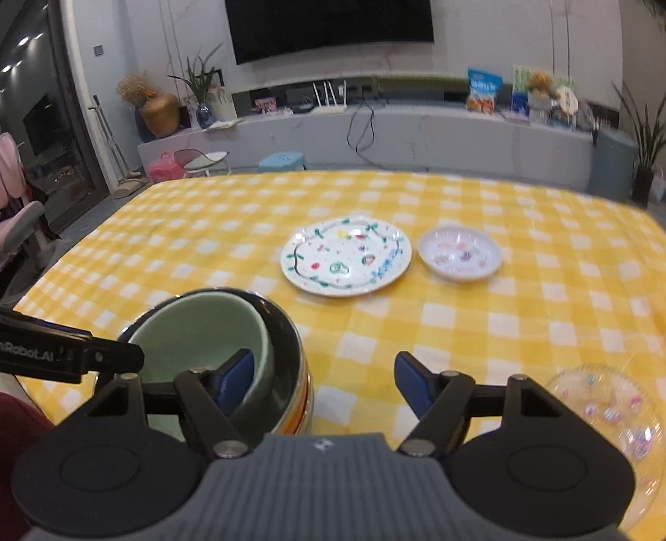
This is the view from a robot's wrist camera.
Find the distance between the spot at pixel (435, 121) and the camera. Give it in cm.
about 149 cm
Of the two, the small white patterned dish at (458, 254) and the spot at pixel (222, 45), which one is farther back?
the spot at pixel (222, 45)
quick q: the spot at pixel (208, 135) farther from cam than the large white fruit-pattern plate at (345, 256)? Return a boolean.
true
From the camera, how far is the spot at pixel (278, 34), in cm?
about 153 cm
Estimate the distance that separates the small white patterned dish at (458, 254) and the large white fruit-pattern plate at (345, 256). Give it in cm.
about 13 cm
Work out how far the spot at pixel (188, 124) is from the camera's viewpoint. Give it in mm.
about 2166 mm
